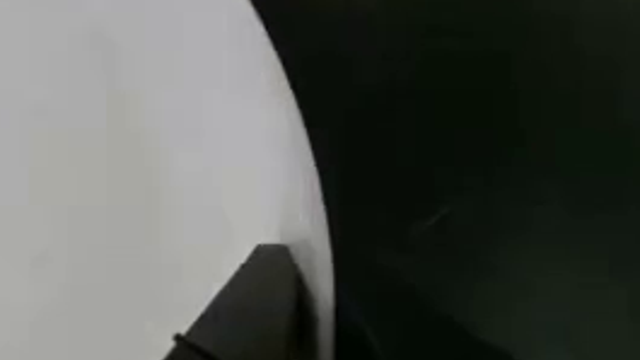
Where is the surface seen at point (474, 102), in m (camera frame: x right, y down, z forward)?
(0.029, -0.015, 0.157)

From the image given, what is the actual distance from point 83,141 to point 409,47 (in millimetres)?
65

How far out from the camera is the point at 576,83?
15.5 centimetres

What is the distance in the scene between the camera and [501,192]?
0.527 ft

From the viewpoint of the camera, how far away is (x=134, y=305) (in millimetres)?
135

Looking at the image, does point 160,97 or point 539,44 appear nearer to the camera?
point 160,97

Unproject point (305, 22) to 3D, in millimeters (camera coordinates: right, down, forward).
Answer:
(-3, -31, 154)

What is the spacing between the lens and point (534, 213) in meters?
0.16

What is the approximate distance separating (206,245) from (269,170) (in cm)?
2.7

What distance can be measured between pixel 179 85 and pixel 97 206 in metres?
0.03

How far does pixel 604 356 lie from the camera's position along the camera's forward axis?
16.9 cm

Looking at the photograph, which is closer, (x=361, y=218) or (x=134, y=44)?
(x=134, y=44)

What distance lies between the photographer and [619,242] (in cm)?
16.3

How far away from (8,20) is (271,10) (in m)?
0.05

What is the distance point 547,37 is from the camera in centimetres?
15.4

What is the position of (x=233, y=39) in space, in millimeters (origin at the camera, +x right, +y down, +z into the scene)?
(-12, -19, 103)

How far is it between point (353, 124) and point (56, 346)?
0.232 feet

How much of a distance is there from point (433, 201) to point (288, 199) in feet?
0.20

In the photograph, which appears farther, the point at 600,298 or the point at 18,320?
the point at 600,298

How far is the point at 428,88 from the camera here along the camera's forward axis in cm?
15.6

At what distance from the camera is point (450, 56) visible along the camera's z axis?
155 millimetres
